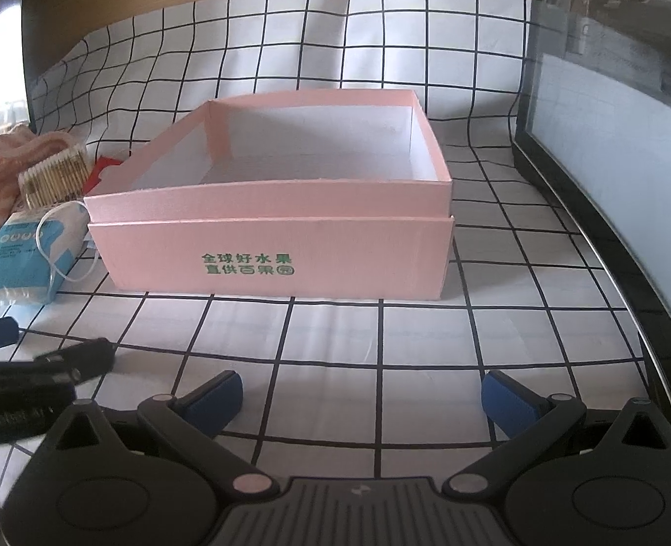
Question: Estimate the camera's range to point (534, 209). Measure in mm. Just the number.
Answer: 259

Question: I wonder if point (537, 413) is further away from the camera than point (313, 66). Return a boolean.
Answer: false

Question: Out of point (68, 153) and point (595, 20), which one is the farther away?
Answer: point (68, 153)

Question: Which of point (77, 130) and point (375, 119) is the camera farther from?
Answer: point (77, 130)

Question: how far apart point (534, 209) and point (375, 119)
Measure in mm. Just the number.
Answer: 159

